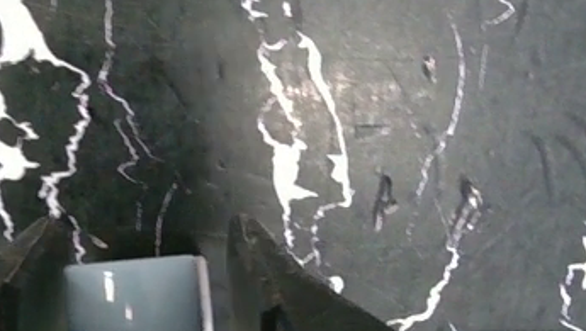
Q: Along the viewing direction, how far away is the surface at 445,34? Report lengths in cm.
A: 17.2 cm
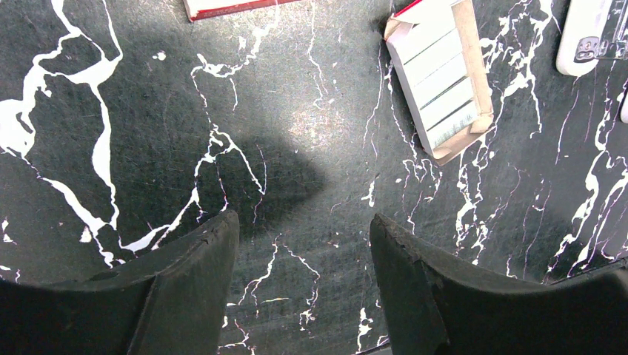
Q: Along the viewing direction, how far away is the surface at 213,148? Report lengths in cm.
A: 14.3 cm
